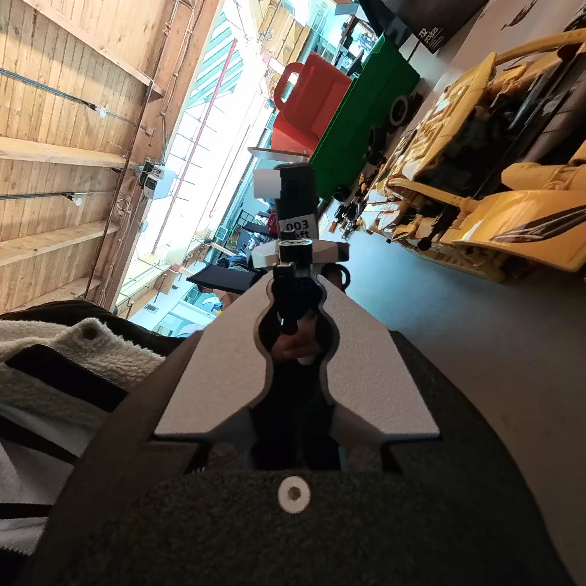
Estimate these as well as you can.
Prompt: What's the camera's distance to the striped sleeve at (x=41, y=386) (inches)? Answer in JSON.
Response: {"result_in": 10.5}

Prompt: How far off is the green bin at (x=362, y=111) from whoever took this picture (inches)? Answer in JSON.
Response: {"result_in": 22.1}

Prompt: Is the gap between the camera and pixel (x=82, y=83) smaller than 200 inches? Answer in JSON.
Response: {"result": true}

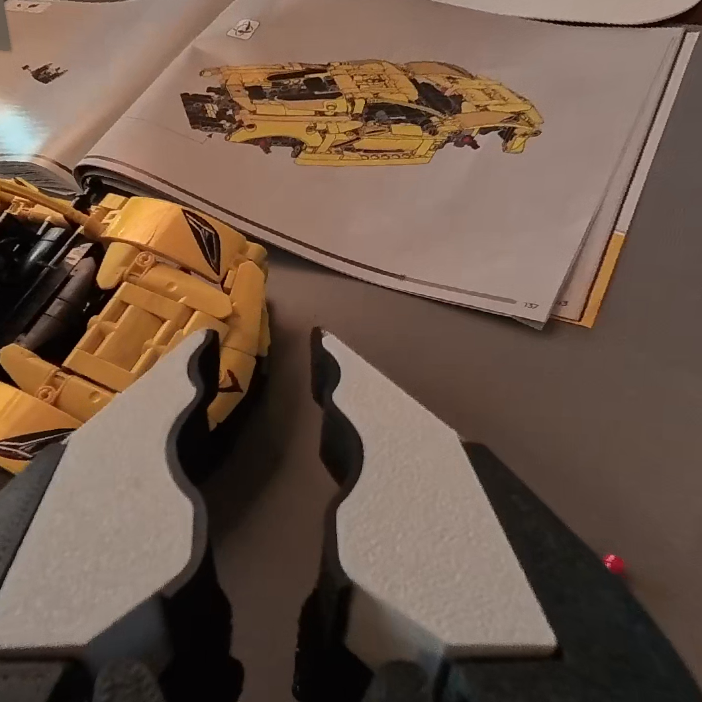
Prompt: What's the camera's distance to the open instruction book at (x=393, y=169) (inches)? Answer in JSON.
Response: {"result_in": 10.7}

Prompt: How far off is pixel (x=263, y=229) from whoever took this picture (inches)? Answer in JSON.
Response: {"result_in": 9.9}

Prompt: Is the gap between the camera and pixel (x=71, y=514) smaller than 5 inches? Answer in JSON.
Response: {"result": true}

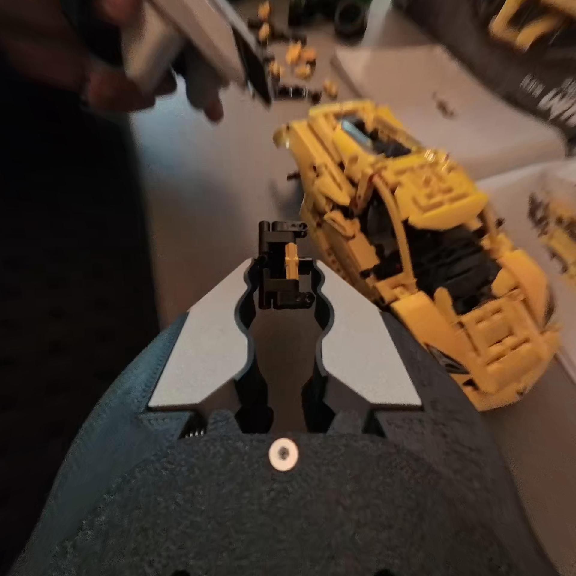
Prompt: What's the camera's distance to the small black-and-yellow lego sub-assembly at (x=282, y=274) (inches)? Answer in JSON.
Response: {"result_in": 5.7}

Prompt: How far off is the partly built yellow lego car at (x=421, y=249) from whoever took this picture (inches)? Answer in JSON.
Response: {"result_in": 6.8}

Prompt: Is the gap between the camera and pixel (x=334, y=98) smaller than 8.7 inches? Answer in JSON.
Response: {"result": false}

